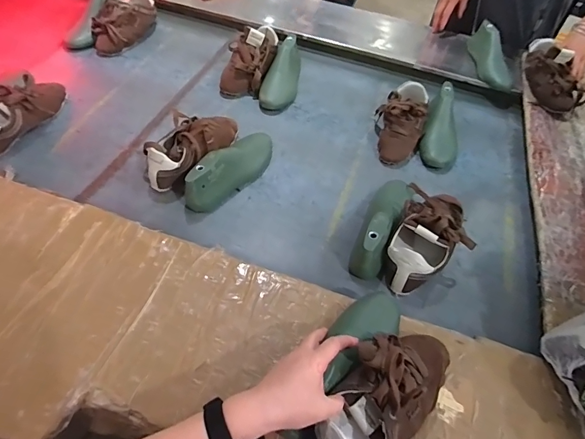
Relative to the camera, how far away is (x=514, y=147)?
0.975 meters

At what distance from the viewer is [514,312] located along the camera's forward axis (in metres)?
0.677

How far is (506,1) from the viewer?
3.650 feet

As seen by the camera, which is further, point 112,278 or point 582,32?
point 582,32

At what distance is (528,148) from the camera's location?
91.4 centimetres

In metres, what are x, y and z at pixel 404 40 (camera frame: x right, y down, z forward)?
(0.442, -0.701, 1.513)

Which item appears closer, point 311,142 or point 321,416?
point 321,416

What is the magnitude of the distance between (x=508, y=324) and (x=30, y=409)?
72.7 cm

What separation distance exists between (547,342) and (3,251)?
34.05 inches

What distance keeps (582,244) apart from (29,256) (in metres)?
0.987

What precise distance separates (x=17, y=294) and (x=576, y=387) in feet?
2.636

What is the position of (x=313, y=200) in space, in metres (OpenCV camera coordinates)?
(0.044, -0.038, 0.798)

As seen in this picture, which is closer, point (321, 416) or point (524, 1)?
point (321, 416)

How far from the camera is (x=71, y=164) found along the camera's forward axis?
813 millimetres

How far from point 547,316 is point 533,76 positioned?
0.704m

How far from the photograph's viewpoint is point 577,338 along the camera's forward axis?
545 mm

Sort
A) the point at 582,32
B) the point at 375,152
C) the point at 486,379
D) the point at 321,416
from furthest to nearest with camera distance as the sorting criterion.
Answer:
the point at 582,32 > the point at 375,152 > the point at 486,379 > the point at 321,416

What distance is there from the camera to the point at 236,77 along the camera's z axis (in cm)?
97.6

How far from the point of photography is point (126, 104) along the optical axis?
3.120ft

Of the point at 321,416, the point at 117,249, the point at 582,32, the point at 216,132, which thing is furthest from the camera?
the point at 582,32

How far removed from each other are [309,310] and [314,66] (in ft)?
2.338

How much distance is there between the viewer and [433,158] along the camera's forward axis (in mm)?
878

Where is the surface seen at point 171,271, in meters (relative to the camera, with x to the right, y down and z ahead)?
(-0.195, 0.083, 0.622)
